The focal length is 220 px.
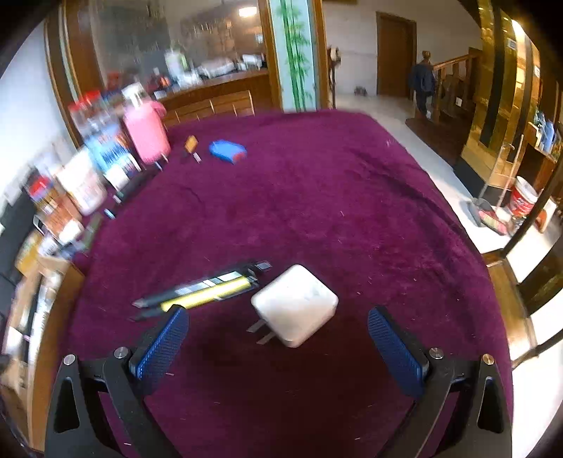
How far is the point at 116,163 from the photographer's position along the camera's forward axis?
14.36 inches

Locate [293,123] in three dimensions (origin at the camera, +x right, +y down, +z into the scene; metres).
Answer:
(0.036, -0.268, 0.434)

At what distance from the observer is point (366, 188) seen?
0.857 feet

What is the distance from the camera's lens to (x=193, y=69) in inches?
33.42

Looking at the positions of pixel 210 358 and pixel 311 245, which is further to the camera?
pixel 311 245

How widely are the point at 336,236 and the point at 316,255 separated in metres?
0.032

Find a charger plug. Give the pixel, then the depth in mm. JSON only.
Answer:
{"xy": [294, 305], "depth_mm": 143}

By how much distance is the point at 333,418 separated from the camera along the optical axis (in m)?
0.110

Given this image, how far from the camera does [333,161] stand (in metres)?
0.311

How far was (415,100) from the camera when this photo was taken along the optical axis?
3.104 metres

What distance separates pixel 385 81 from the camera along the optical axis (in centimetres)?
312.7

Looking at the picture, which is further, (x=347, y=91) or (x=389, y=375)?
(x=347, y=91)

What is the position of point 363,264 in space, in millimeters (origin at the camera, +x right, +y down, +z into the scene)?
(80, 20, 190)

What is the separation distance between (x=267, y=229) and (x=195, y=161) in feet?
0.786

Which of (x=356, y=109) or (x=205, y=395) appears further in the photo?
(x=356, y=109)

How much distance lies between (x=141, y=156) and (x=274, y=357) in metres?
0.488

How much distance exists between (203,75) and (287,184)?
1.020m

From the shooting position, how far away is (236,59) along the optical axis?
82.7cm

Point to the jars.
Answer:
(84, 169)
